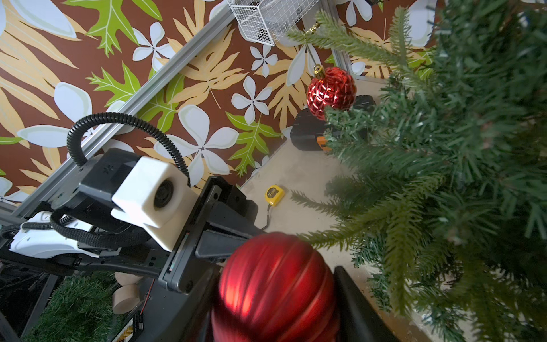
- Is pixel [200, 322] at less than 9 centimetres from the camera? Return a boolean.
- True
- Is pixel [53, 58] at less than 20 centimetres from the camera? Return a boolean.
- False
- Is pixel [445, 67] at less than 30 centimetres from the camera? Return a boolean.
- True
